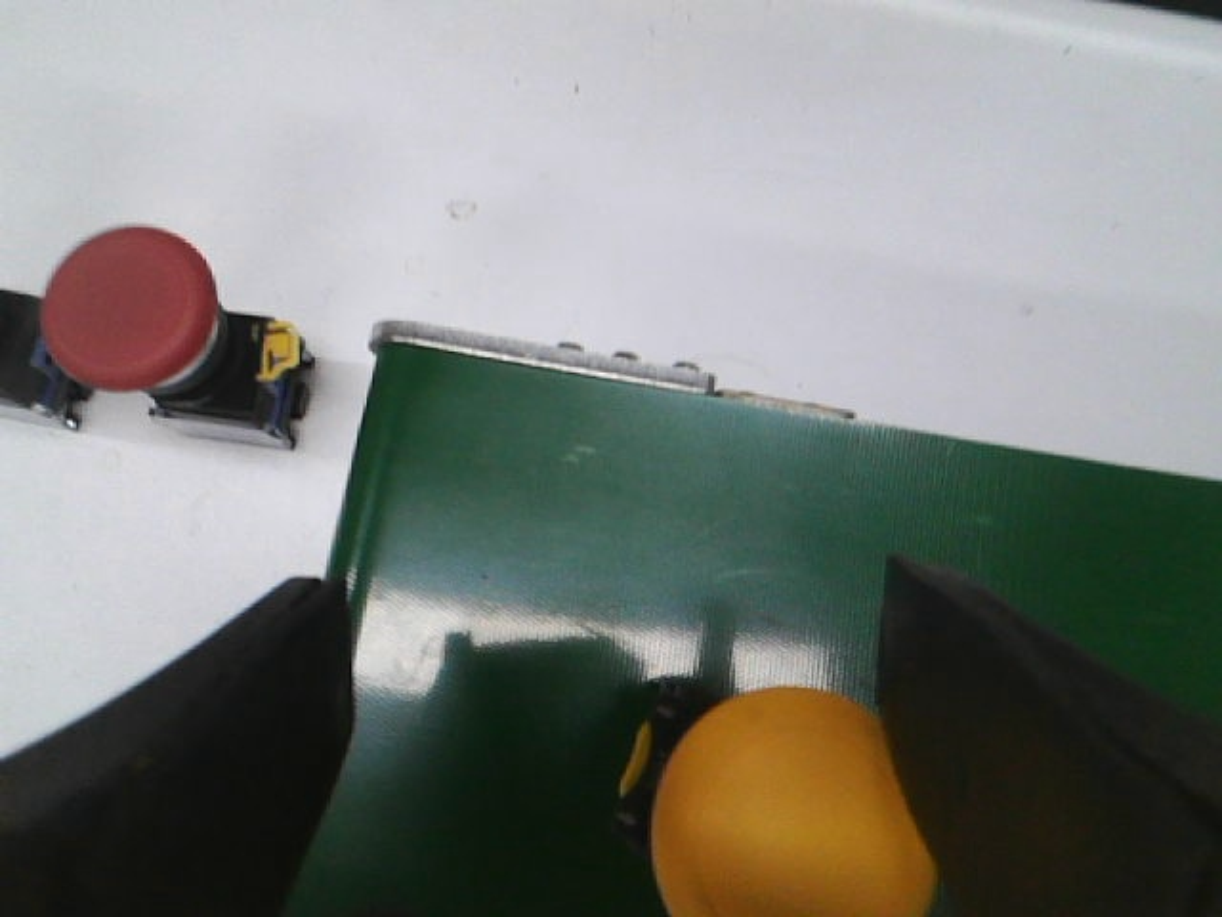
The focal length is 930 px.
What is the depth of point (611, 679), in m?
0.198
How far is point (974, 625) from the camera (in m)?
0.098
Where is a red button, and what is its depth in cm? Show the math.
Pixel: (128, 304)
Opposite edges: (42, 308), (218, 308)
Apparent size = 218 - 42 = 176 px
Physical size: about 3.8 cm
Distance from the camera = focal length * physical size / apparent size = 930 * 3.8 / 176 = 20.1 cm
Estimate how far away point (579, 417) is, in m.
0.211
